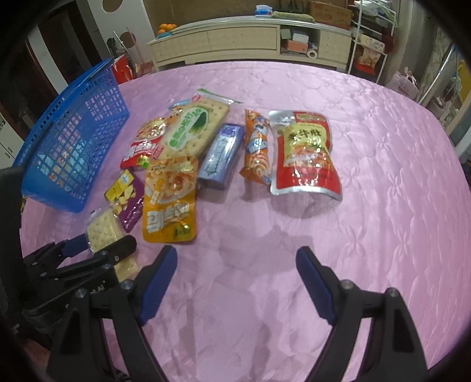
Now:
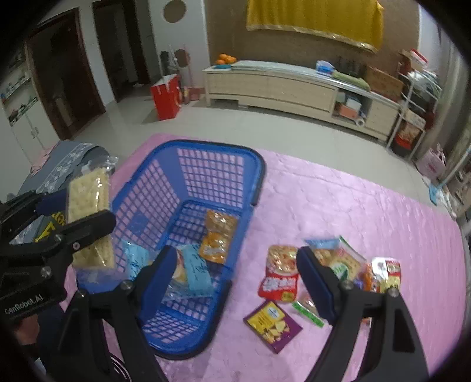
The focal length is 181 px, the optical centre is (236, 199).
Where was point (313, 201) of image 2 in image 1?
[194, 84]
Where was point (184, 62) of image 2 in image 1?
[130, 43]
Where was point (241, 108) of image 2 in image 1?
[189, 67]
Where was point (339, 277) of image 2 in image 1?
[194, 121]
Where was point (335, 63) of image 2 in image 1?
[275, 5]
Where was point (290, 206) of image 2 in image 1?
[170, 94]
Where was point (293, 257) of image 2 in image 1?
[155, 125]
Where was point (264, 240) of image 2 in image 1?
[137, 124]
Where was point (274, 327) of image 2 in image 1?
[122, 194]
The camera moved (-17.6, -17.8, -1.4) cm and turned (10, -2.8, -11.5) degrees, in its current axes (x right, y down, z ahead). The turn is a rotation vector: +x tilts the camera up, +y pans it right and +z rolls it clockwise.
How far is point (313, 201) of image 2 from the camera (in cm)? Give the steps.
Same point in image 1: (194, 84)
Lens distortion: too large to triangulate
Depth by eye ≈ 33.6 cm
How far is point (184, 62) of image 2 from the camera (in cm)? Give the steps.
Same point in image 1: (130, 43)
Lens distortion: too large to triangulate
Depth by eye ≈ 145.3 cm
